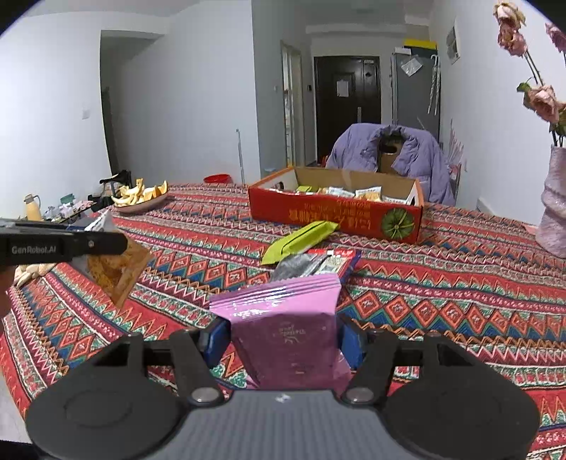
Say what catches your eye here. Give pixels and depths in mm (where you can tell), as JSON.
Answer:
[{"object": "pink-purple snack pouch", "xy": [286, 325], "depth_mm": 120}, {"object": "lime-green packet", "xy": [301, 241], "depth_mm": 390}, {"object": "red cardboard box", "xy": [336, 216], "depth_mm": 451}, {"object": "red-and-clear packet", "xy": [318, 264]}]

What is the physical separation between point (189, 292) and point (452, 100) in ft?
8.34

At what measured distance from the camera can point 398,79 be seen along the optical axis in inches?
87.03

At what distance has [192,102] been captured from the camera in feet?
8.98

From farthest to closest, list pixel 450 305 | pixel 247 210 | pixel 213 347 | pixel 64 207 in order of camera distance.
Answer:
1. pixel 64 207
2. pixel 247 210
3. pixel 450 305
4. pixel 213 347

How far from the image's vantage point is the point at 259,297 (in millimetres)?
126

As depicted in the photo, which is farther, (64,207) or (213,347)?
(64,207)

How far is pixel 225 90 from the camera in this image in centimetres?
253.3

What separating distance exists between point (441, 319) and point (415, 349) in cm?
22.8

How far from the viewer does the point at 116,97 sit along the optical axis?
307.7 centimetres

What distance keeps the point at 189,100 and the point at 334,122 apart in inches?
105.46

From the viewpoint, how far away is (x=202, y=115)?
9.154ft

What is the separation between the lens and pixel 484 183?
1.11m

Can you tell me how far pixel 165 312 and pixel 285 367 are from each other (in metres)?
0.23

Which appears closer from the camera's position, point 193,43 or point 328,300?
point 328,300

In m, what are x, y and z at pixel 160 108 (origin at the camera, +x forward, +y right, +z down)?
(2.934, -1.717, -2.030)

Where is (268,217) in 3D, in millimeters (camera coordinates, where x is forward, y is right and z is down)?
(518, -32, -75)

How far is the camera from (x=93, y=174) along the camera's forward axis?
7.140ft
